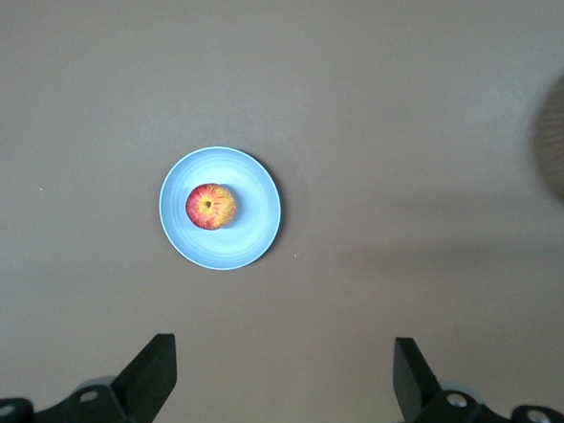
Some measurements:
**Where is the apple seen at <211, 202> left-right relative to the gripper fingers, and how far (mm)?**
left 136

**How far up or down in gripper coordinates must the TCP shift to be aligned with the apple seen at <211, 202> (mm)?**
up 52

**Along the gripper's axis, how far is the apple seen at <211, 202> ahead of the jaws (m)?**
0.397

